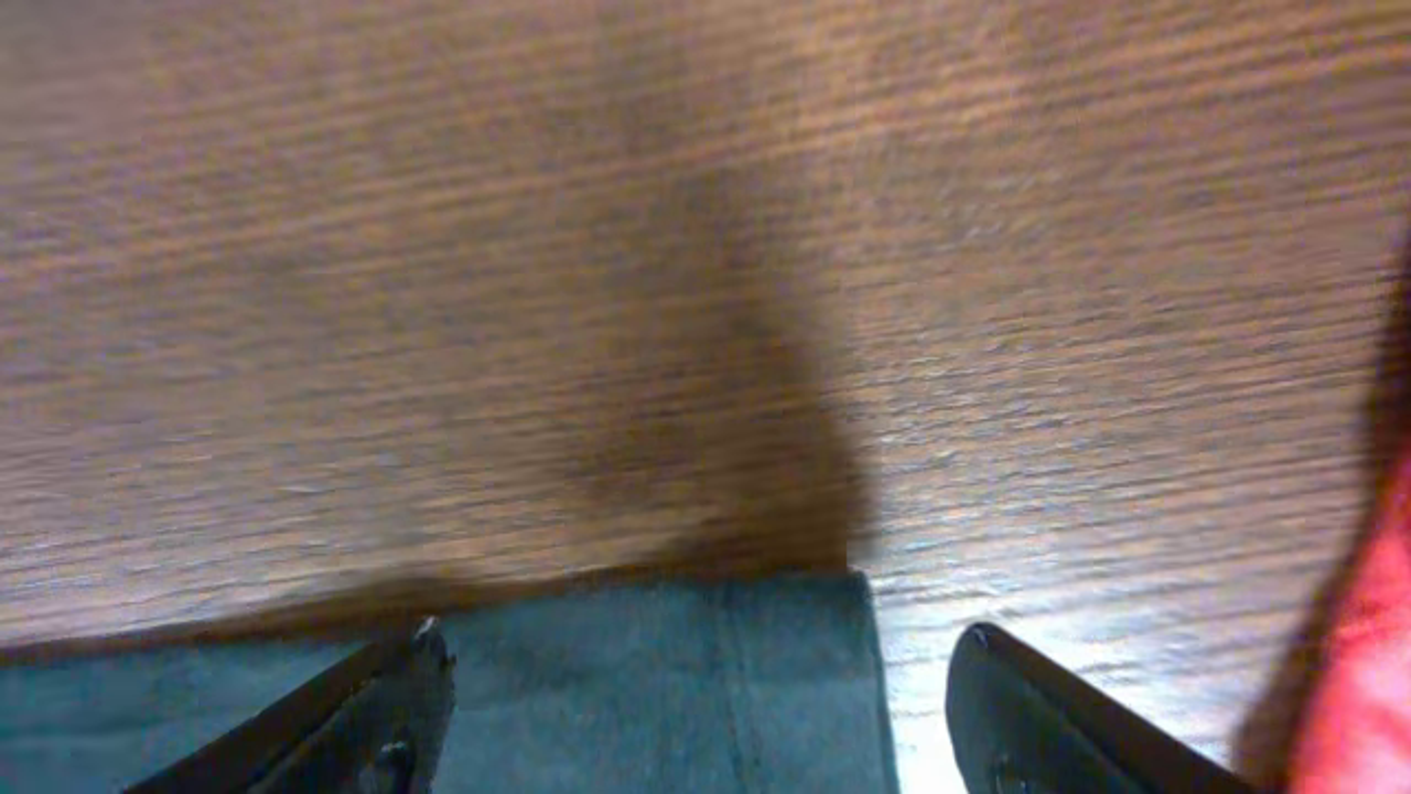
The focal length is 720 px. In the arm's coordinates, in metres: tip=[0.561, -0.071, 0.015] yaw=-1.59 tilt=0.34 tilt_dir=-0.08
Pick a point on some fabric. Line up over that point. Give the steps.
Fabric: pixel (664, 687)
Going straight down, the gripper lands at: (696, 608)
Error right in the picture: about -0.006 m
Error up in the picture: about -0.012 m
Picture right, in the arm's axes = (cos(yaw), sin(yaw)) = (cos(-1.59), sin(-1.59)) = (-0.019, -1.000)
Picture up, in the arm's axes = (-sin(yaw), cos(yaw)) = (1.000, -0.019)
Move = error right * picture right + error up * picture up = -0.006 * (-0.019, -1.000) + (-0.012) * (1.000, -0.019) = (-0.012, 0.006) m
Goal = tip + move = (0.561, -0.071) + (-0.012, 0.006) = (0.549, -0.065) m
Length of the move = sqrt((-0.012)^2 + 0.006^2) = 0.013 m
Already lined up (within 0.02 m)? 0.013 < 0.02, so yes
